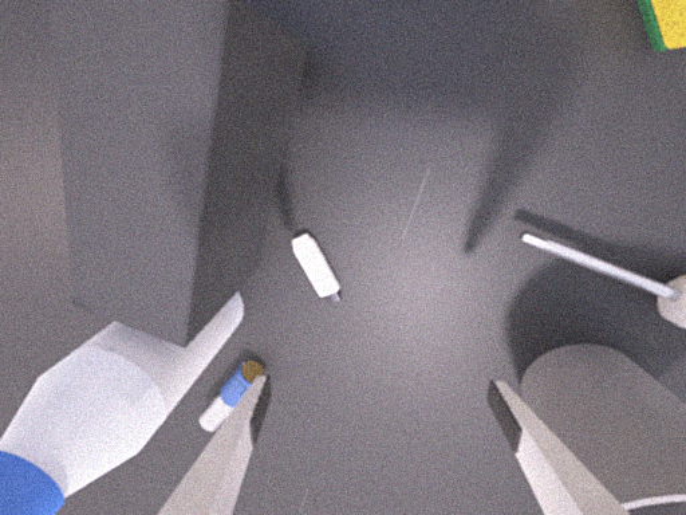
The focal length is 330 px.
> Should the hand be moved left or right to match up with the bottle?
Left, I think.
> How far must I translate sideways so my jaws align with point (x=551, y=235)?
Roughly 8.4 cm right for point (x=551, y=235).
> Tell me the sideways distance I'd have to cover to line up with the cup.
Estimate: 9.2 cm right.
